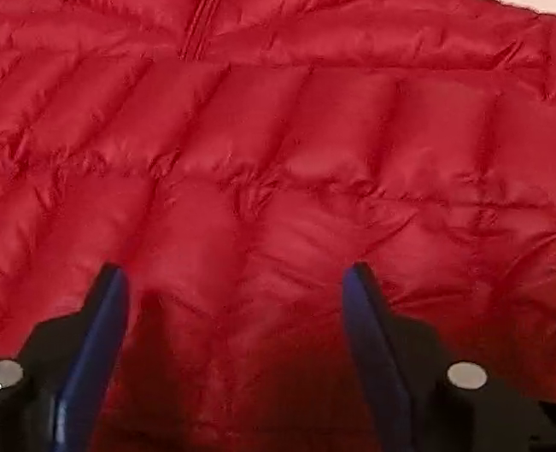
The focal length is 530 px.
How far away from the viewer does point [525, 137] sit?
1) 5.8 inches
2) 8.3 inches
1
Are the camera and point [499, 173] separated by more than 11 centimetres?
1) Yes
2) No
1
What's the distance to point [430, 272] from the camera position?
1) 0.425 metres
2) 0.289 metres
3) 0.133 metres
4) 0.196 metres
3
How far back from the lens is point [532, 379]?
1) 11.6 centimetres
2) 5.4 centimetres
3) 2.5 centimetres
1
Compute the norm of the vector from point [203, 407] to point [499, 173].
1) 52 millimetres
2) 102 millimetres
2
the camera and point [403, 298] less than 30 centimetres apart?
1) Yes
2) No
1
